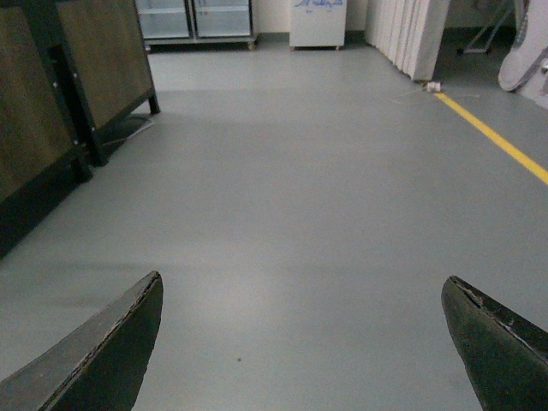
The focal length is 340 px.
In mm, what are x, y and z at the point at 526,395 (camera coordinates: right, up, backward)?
(53, -39, -71)

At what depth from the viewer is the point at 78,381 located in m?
0.06

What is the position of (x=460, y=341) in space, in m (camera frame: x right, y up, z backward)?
(0.049, -0.035, -0.090)

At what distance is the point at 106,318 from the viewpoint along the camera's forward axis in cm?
7.6

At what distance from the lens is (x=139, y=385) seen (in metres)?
0.09

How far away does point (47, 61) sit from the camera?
1.12 m

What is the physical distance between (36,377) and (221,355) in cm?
66.5

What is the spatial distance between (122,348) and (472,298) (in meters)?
0.09

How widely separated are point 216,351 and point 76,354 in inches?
26.24

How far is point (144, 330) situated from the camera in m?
0.09

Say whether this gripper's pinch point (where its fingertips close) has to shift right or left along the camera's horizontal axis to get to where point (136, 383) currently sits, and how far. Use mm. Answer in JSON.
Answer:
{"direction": "left", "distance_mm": 42}

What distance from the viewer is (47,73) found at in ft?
3.67

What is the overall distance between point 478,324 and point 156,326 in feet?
0.27

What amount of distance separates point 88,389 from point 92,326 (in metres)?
0.01

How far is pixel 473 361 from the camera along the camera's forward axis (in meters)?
0.09

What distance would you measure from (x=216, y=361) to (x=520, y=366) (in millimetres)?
666

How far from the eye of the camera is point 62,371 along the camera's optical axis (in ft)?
0.20

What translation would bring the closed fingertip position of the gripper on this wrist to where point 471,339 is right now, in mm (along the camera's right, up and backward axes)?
(42, -10, 15)

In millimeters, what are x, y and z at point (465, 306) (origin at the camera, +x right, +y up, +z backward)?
(50, -25, -88)

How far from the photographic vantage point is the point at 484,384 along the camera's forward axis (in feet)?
0.27
